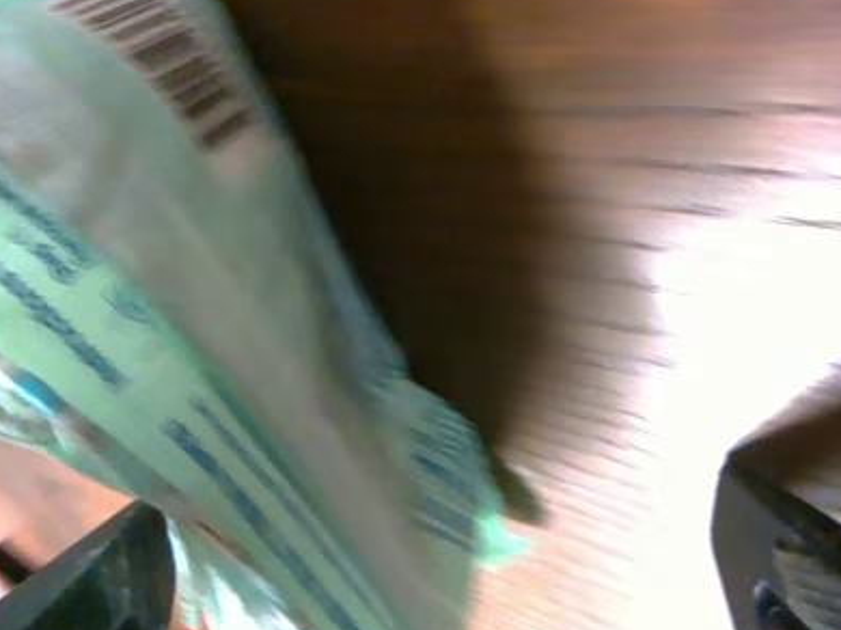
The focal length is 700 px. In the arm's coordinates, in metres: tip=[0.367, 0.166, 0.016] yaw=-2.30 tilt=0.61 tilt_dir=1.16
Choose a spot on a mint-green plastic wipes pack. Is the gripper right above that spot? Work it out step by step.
Mint-green plastic wipes pack: at (35, 247)
Where the gripper would land: (514, 419)
Offset right in the image ≈ -0.036 m
Offset up in the image ≈ 0.044 m
Image right, in the arm's axes = (cos(yaw), sin(yaw)) = (cos(-2.30), sin(-2.30)) = (-0.666, -0.746)
Image up, in the arm's axes = (-sin(yaw), cos(yaw)) = (0.746, -0.666)
Move = offset right × image right + offset up × image up = -0.036 × (-0.666, -0.746) + 0.044 × (0.746, -0.666) = (0.057, -0.002) m
Target = tip + move = (0.367, 0.166) + (0.057, -0.002) = (0.424, 0.164) m
Length of the move = √(0.057² + (-0.002)²) = 0.057 m
Lined up (within 0.02 m)? 0.057 ≥ 0.02, so no
